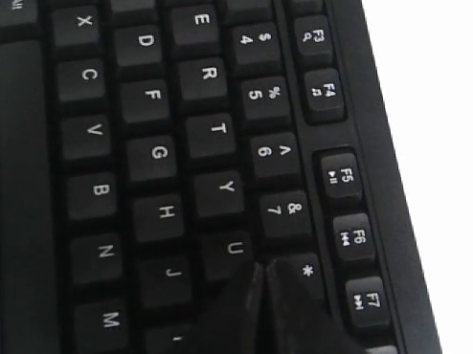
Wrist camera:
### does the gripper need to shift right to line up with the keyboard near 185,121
Nope.

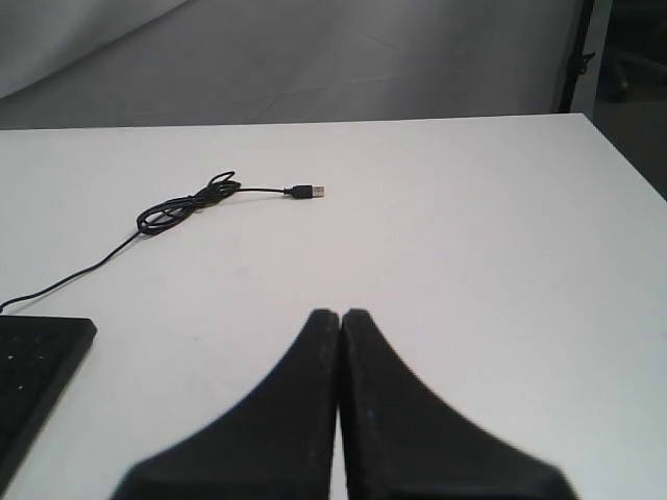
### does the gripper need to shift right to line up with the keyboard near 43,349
Nope.

